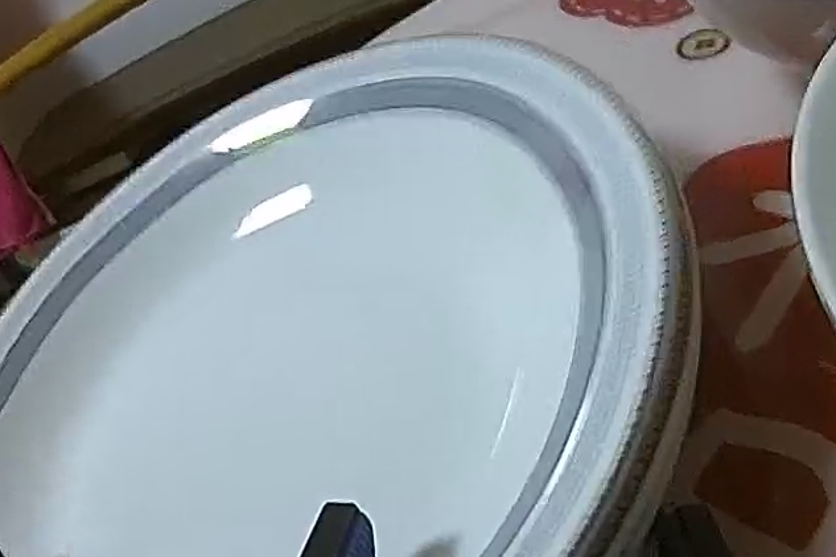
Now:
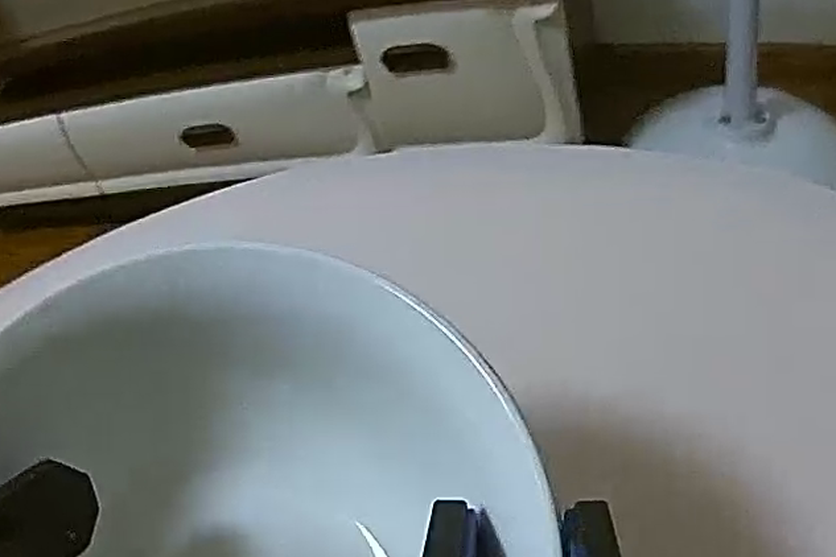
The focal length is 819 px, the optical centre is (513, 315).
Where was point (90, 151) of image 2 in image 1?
hidden
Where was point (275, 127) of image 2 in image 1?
hidden
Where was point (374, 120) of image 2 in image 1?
hidden
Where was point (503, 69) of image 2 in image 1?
hidden
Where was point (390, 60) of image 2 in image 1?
hidden
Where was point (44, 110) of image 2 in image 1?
hidden
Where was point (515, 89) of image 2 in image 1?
hidden
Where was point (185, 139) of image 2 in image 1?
hidden
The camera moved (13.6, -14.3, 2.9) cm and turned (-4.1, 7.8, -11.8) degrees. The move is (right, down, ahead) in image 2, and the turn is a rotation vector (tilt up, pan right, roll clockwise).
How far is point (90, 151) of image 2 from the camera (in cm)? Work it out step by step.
Same point in image 1: hidden, so can't triangulate
Depth ≈ 127.1 cm
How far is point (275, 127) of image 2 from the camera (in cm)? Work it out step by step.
Same point in image 1: hidden, so can't triangulate
Depth ≈ 118.8 cm
